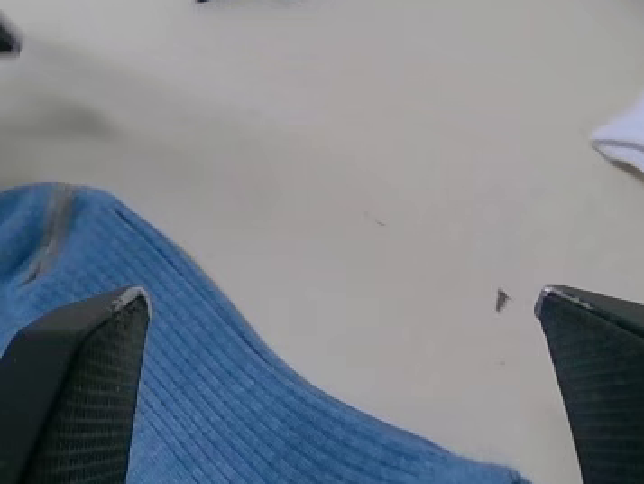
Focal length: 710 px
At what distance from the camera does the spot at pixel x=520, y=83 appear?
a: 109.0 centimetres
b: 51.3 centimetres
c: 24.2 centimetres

c

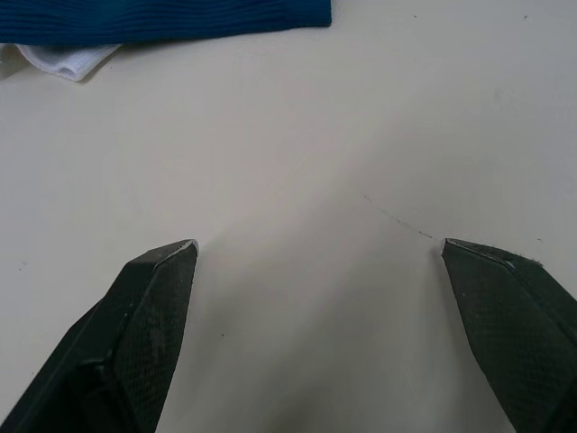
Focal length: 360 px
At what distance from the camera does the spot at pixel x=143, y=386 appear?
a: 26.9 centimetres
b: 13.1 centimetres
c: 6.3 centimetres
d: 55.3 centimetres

c

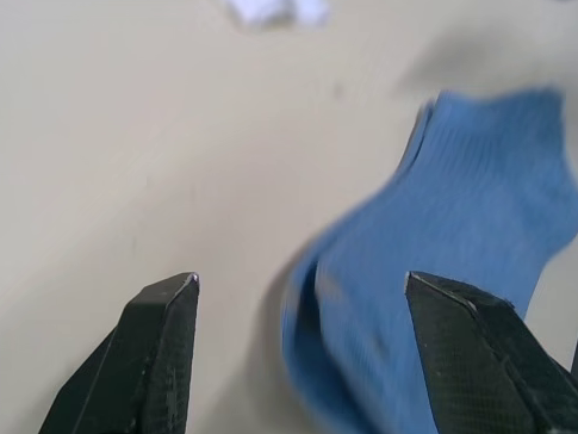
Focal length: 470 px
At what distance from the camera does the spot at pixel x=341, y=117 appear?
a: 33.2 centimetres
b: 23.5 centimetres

b

